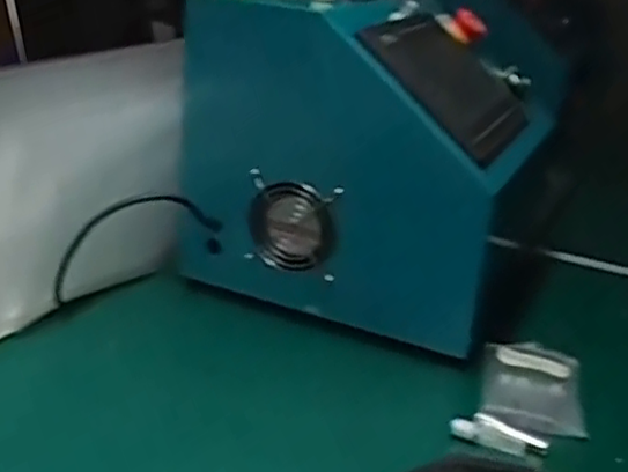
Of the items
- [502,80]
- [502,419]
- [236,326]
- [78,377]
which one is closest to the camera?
[502,419]

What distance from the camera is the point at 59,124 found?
0.632 metres

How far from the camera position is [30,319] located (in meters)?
0.669

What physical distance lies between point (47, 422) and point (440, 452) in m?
0.310

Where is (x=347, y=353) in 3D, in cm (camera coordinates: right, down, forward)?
(3.0, 10.5, 70.4)

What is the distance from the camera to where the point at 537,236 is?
923 millimetres

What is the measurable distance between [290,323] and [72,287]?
19.9cm

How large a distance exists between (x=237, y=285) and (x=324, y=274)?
0.095 m

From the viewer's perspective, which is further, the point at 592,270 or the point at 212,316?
the point at 592,270

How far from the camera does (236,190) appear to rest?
0.712 metres

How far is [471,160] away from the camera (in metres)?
0.613

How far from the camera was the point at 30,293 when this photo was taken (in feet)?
2.154

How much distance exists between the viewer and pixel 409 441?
24.11 inches

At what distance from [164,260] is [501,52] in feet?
2.276

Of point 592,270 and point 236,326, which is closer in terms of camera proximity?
point 236,326

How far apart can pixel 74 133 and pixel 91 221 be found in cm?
8.0

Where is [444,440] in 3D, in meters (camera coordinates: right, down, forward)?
(0.098, 0.153, 0.593)

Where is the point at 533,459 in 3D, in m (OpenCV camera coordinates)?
(0.161, 0.164, 0.579)

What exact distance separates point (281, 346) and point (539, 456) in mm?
248

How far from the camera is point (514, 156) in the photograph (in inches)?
28.06

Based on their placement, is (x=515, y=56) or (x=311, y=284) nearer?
(x=311, y=284)

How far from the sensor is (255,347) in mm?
727

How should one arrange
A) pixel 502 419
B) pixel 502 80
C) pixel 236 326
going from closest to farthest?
pixel 502 419, pixel 236 326, pixel 502 80
